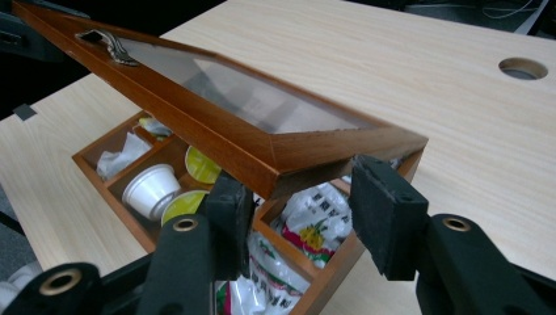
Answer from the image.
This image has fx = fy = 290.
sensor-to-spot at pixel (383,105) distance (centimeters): 33.9
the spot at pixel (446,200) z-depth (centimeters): 25.1
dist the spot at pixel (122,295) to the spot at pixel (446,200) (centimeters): 26.3
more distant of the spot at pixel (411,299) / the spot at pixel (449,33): spot at pixel (449,33)
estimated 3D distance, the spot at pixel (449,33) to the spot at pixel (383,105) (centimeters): 19.9
